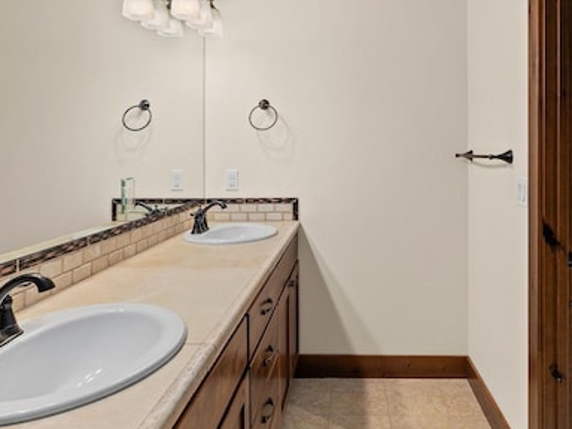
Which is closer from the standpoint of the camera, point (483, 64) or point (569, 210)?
point (569, 210)

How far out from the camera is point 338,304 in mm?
2856

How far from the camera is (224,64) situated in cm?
280

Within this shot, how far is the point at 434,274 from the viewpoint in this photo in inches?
109

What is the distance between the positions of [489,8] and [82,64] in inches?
71.9

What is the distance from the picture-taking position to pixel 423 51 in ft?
8.73

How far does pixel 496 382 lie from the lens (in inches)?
86.2

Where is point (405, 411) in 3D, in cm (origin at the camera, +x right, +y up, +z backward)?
(62, -101, -243)

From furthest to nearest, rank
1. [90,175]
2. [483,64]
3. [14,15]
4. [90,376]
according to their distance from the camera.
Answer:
[483,64] > [90,175] > [14,15] > [90,376]

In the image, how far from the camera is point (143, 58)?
2.20 meters

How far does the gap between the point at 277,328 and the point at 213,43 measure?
1696 mm

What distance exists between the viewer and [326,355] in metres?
2.88

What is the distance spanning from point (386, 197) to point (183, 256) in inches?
52.2

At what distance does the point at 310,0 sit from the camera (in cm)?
273

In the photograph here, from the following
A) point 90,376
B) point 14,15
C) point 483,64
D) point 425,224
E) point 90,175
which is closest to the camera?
point 90,376

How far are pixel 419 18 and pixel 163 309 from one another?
7.40ft

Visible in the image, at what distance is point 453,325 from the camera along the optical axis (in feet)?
9.07

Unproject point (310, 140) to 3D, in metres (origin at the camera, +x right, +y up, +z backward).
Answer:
(0.15, 0.44, -2.79)

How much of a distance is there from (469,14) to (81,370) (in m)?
2.54

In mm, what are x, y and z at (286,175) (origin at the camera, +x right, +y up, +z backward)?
(13, 237, -2820)

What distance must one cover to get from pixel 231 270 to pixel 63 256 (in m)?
0.51

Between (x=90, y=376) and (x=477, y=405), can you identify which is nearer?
(x=90, y=376)

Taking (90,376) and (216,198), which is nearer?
(90,376)
